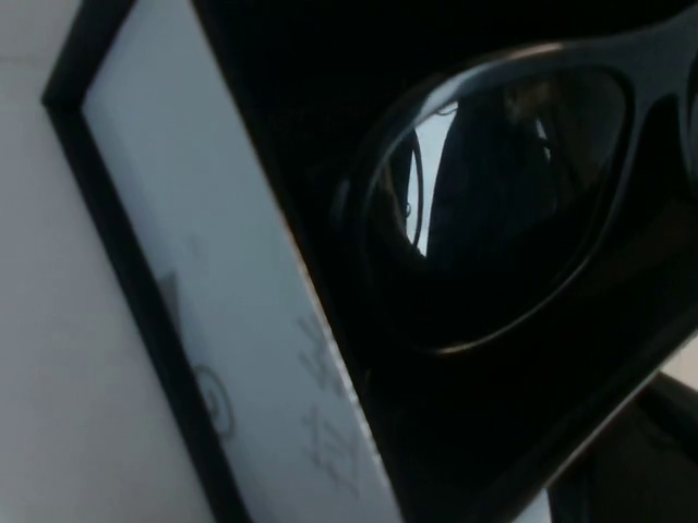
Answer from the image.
What's the camera depth reading for the spot at pixel (668, 491)?
[A] 9 cm
[B] 3 cm
[C] 4 cm
[D] 6 cm
[D] 6 cm
From this vantage point, how far off is the spot at pixel (633, 481)?
[A] 12 cm
[B] 4 cm
[C] 7 cm
[C] 7 cm
